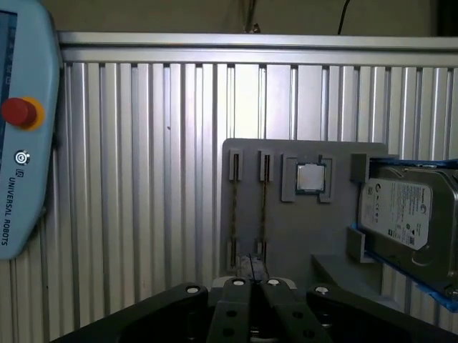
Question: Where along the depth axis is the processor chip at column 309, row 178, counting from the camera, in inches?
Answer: 13.3 in

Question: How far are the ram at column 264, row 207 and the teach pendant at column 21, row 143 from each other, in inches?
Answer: 11.3 in

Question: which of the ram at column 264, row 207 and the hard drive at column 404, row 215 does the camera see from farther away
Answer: the ram

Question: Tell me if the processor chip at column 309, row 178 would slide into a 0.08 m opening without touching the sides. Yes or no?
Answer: yes

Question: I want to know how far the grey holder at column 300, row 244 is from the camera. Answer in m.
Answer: 0.355 m

